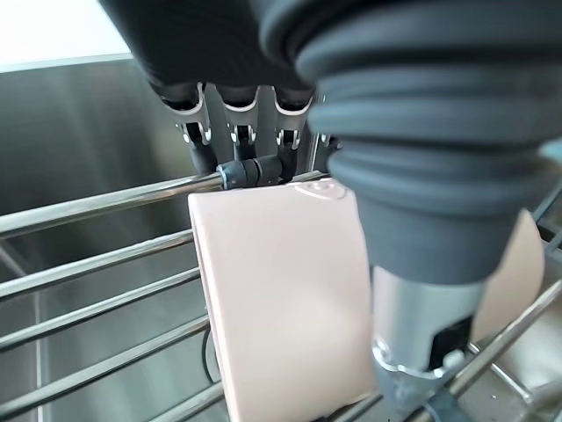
farther from camera (point (408, 387) vs point (475, 39)): point (408, 387)
point (306, 271) camera distance: 0.073m
point (306, 271) ↔ point (408, 387) distance: 0.036m
